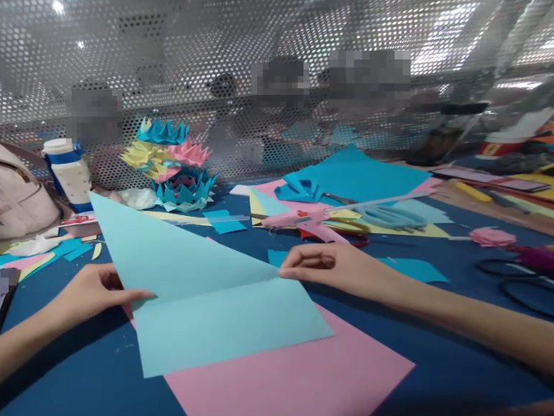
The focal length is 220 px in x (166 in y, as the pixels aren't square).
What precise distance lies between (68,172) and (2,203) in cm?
14.9

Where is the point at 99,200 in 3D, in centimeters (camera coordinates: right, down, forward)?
(-20.2, -1.5, 22.1)

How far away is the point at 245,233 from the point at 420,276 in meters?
0.239

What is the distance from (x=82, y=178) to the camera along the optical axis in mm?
364

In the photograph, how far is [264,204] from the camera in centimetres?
56.6

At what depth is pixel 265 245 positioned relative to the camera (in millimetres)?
425

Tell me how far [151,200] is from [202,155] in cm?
17.7

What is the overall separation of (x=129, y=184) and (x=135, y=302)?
42.3cm

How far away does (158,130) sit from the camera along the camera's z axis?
0.392 meters

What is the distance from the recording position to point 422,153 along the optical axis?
3.005 feet

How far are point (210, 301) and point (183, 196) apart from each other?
11.26 inches

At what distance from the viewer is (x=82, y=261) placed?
0.958 ft

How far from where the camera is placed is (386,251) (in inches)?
18.81

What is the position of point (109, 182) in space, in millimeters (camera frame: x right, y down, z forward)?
(-405, -99, 488)

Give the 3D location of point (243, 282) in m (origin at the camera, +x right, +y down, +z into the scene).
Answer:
(-0.035, 0.123, 0.295)

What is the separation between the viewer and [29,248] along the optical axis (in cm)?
26.2

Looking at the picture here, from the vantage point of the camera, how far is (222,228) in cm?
45.4
